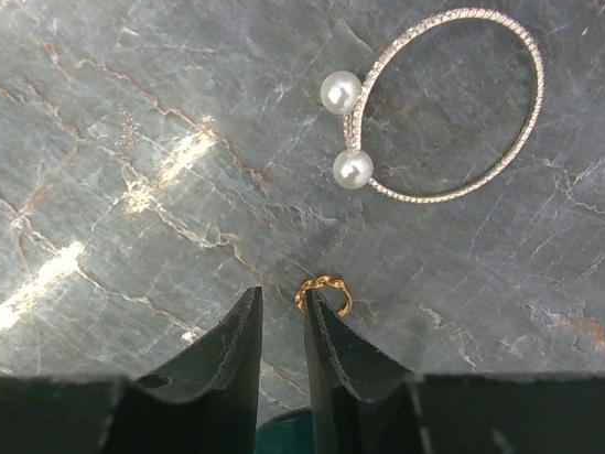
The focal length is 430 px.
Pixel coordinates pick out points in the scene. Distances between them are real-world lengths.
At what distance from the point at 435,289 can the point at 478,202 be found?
3.7cm

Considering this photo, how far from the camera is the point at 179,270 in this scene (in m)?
0.154

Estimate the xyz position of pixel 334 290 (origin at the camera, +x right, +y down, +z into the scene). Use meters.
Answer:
(0.012, 0.024, 0.161)

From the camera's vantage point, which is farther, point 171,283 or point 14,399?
point 171,283

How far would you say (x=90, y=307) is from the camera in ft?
0.527

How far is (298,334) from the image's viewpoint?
172mm

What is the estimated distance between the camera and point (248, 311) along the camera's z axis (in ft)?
0.391

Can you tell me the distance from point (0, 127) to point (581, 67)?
170 millimetres

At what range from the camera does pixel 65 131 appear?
0.417 feet

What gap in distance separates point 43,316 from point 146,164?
0.080 metres

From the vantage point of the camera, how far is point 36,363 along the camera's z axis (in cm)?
17.4

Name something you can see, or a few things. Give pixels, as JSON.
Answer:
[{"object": "small gold chain ring", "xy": [324, 292]}]

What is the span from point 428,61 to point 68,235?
12.7 cm

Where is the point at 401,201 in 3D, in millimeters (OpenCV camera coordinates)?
(33, -8, 144)

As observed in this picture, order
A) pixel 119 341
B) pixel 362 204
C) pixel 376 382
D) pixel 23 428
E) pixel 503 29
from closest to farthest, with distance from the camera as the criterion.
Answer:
pixel 23 428 → pixel 376 382 → pixel 503 29 → pixel 362 204 → pixel 119 341

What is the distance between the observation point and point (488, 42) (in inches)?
4.77

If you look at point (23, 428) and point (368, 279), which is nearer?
point (23, 428)

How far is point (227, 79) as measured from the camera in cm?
12.3
